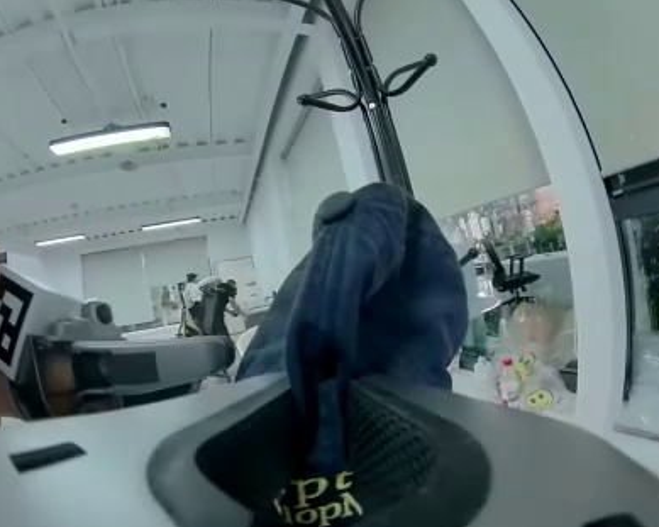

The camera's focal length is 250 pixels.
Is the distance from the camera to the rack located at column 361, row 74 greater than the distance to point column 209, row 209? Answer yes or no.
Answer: no
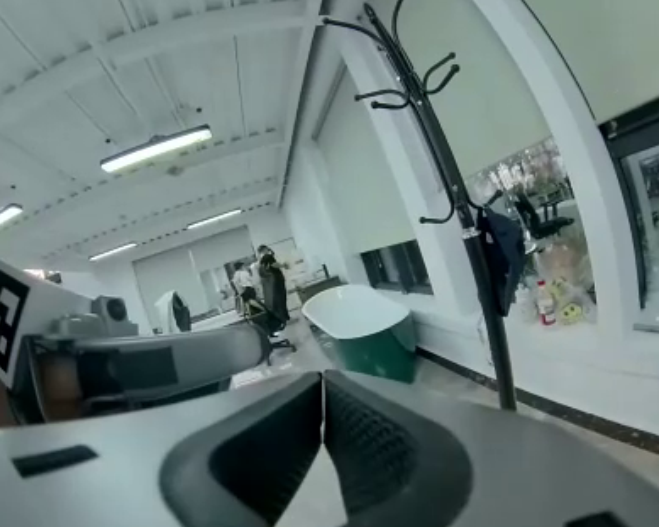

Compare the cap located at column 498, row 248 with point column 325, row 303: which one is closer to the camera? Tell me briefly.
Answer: Looks like the cap located at column 498, row 248.
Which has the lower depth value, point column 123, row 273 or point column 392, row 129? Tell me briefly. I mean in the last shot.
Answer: point column 392, row 129
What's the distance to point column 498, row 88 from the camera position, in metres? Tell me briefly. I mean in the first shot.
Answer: Roughly 0.65 meters.
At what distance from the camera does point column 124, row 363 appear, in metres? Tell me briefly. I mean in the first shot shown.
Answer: Approximately 0.13 meters.
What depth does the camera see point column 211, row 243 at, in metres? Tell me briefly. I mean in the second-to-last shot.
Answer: Depth: 4.13 meters.
